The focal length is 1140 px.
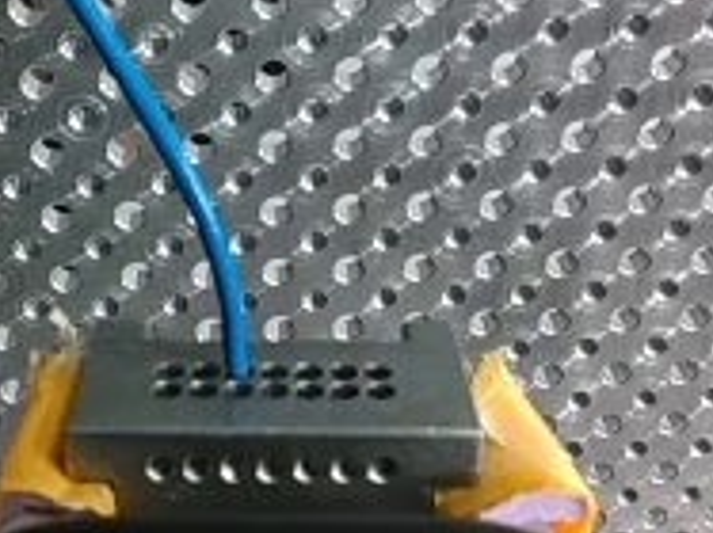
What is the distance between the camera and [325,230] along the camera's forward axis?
318mm

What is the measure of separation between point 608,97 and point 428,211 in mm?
56

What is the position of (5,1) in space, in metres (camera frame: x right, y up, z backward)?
(-0.086, 0.065, -0.274)

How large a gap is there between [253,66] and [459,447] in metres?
0.19

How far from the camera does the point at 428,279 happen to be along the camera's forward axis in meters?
0.33

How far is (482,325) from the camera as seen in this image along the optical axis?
34.2 cm

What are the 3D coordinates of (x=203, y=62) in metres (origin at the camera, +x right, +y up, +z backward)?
(-0.039, 0.052, -0.288)

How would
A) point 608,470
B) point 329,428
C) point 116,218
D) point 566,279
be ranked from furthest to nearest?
point 608,470 → point 566,279 → point 116,218 → point 329,428

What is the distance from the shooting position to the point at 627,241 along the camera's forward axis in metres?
0.33

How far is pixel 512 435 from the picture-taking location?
0.12m

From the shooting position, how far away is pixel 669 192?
0.32 meters

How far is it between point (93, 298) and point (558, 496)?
23.0cm

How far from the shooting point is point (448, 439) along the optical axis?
11.2cm

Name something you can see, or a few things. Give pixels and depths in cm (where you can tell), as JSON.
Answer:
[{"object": "grey connector", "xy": [280, 409], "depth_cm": 11.4}, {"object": "thin blue cable", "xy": [101, 32]}]

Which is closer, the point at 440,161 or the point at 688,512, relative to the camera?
the point at 440,161

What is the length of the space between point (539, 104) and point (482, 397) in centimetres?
19.3

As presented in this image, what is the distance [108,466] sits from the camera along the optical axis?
0.367 feet

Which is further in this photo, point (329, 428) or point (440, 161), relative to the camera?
point (440, 161)
